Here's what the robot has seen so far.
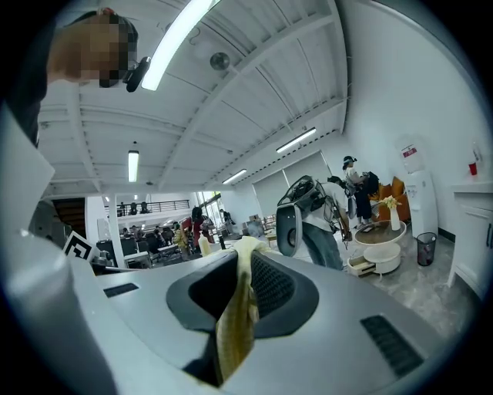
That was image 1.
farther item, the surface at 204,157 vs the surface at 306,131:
The surface at 204,157
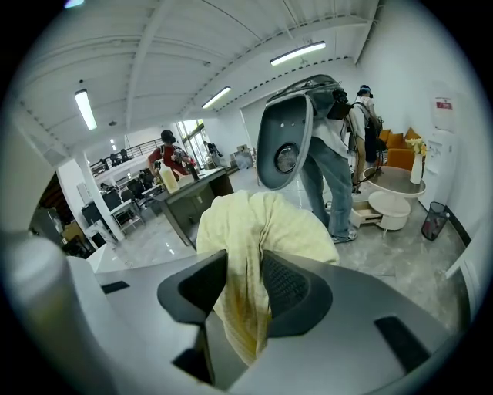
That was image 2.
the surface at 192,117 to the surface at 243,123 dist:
1.99 m
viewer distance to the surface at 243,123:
4.28 m
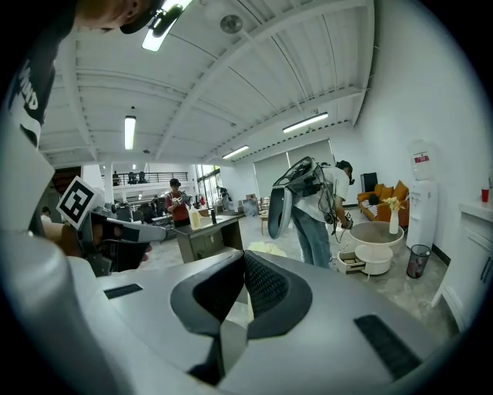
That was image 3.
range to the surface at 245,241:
2.57 m
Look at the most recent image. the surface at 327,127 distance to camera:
3.27 m
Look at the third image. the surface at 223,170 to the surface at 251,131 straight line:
2.96 m
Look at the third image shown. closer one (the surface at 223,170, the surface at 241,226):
The surface at 241,226
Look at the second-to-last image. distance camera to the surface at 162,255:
1.32 m
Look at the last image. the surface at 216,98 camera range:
1.79 m
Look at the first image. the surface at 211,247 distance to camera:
1.54 m
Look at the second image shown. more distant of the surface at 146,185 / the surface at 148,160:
The surface at 146,185
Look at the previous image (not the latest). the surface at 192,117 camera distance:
3.64 m
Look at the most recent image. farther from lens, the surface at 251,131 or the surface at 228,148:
The surface at 228,148
